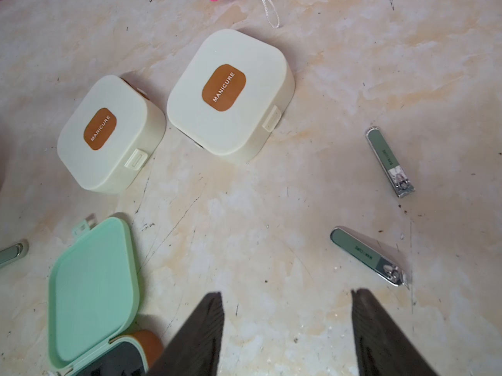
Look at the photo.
Do I correct left or right to get aligned with the small clipper at pixel (404, 187)? Tell me briefly.

Right, I think.

Moving forward 10 in along where it's aimed, does the hand stay short of the small clipper at pixel (404, 187)?

No

Can you tell how far the green-handled clipper at pixel (365, 249) is from the camera? A rough figure will do. Tell me briefly.

It's roughly 8 in from the lens.

How should I move, left or right, to get my gripper in line with the green-handled clipper at pixel (365, 249)? Tell me briefly.

That's right.

